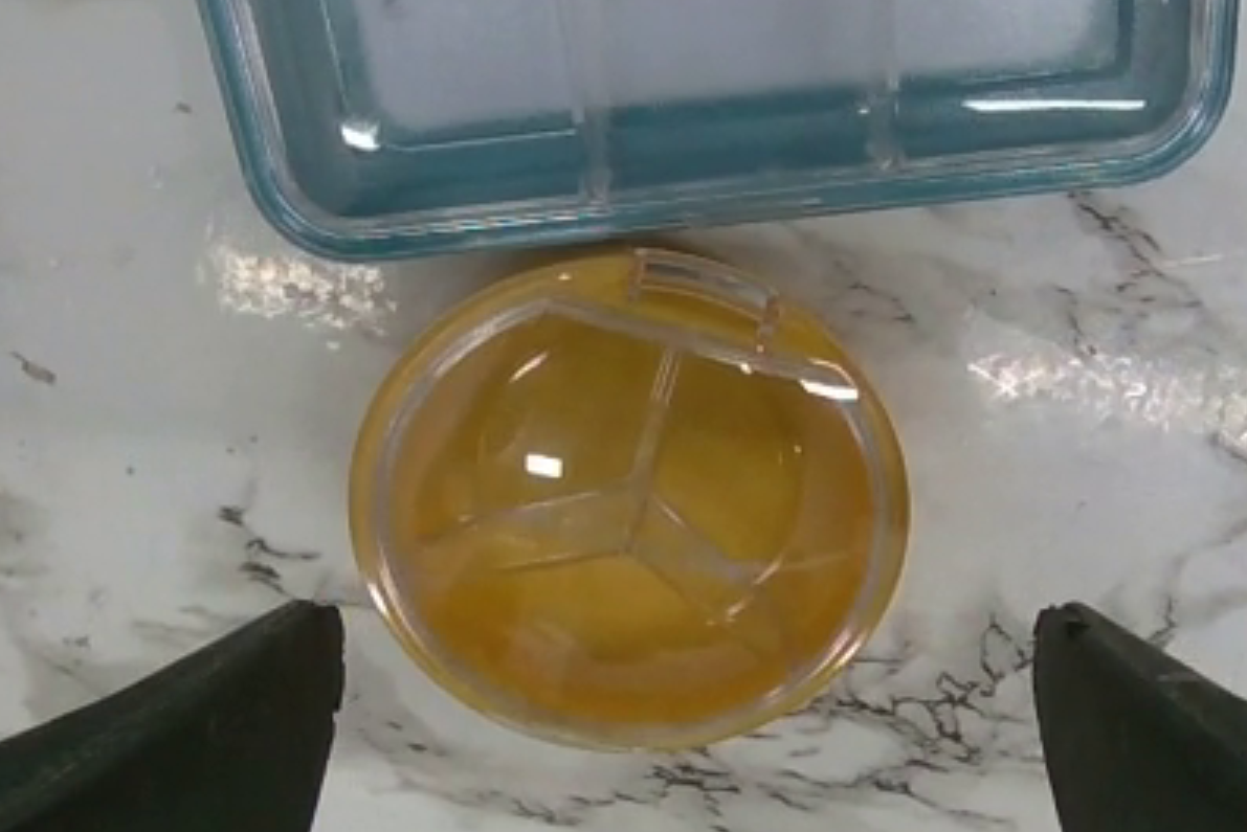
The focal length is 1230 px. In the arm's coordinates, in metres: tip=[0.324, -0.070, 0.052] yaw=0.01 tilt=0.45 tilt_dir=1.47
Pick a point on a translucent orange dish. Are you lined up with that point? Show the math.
Translucent orange dish: pixel (636, 491)
Where the gripper would land: (682, 524)
Offset right in the image ≈ -0.006 m
Offset up in the image ≈ 0.005 m
Image right, in the arm's axes = (cos(yaw), sin(yaw)) = (cos(0.01), sin(0.01)) = (1.000, 0.010)
Image up, in the arm's axes = (-sin(yaw), cos(yaw)) = (-0.010, 1.000)
Move = offset right * image right + offset up * image up = -0.006 * (1.000, 0.010) + 0.005 * (-0.010, 1.000) = (-0.006, 0.005) m
Goal = tip + move = (0.324, -0.070) + (-0.006, 0.005) = (0.318, -0.065) m
Distance to move = sqrt((-0.006)^2 + 0.005^2) = 0.008 m
Lined up (within 0.02 m)? 0.008 < 0.02, so yes
